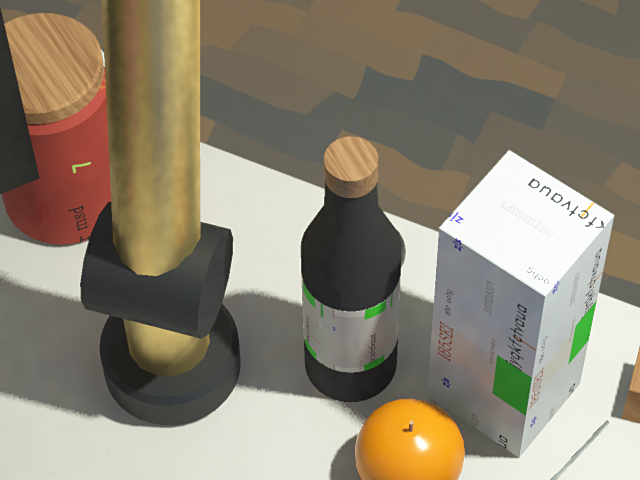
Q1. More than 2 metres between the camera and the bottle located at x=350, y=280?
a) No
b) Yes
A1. a) No

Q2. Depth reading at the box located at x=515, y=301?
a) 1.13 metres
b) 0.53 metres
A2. a) 1.13 metres

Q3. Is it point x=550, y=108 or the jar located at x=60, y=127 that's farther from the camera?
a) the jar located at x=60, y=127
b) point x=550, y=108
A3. b) point x=550, y=108

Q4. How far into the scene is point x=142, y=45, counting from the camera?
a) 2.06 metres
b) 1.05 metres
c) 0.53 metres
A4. b) 1.05 metres

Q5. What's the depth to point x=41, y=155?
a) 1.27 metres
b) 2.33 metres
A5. a) 1.27 metres

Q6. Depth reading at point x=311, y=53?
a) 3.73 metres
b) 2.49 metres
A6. b) 2.49 metres

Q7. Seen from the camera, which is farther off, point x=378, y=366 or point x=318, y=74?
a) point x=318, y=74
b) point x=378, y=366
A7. a) point x=318, y=74

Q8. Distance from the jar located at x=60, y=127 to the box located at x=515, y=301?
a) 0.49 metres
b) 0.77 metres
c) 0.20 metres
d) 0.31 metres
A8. d) 0.31 metres

